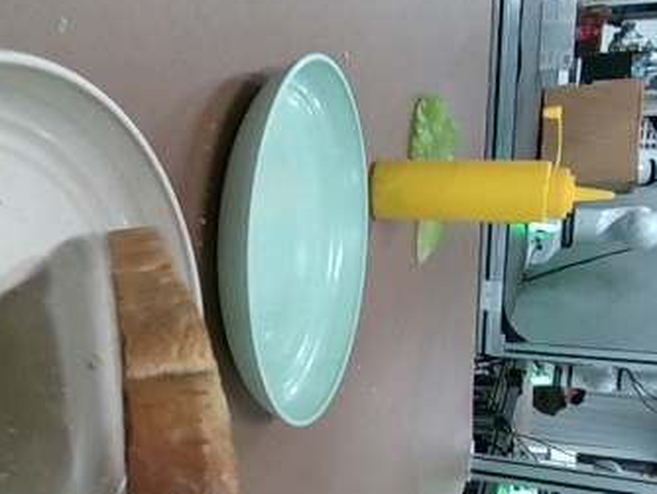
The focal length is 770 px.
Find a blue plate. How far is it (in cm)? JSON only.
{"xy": [294, 241], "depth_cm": 45.2}
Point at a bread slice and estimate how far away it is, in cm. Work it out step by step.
Position in the image: (179, 443)
Opposite edges: (127, 451), (231, 444)
Size in pixels = √((231 − 127)² + (451 − 444)²) = 104 px
Actual size ≈ 1.7 cm
Depth = focal length × actual size ÷ size in pixels = 770 × 1.7 ÷ 104 = 12.6 cm
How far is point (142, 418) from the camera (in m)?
0.125
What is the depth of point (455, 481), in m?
1.344
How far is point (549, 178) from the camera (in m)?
0.560
